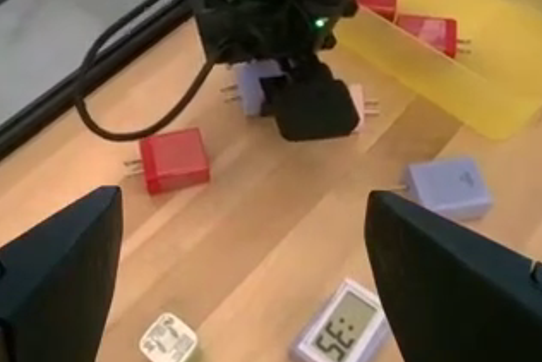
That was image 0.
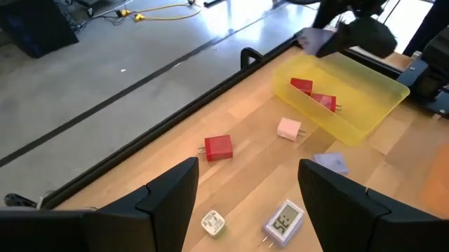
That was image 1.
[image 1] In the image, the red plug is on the right.
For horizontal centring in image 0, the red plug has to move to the right.
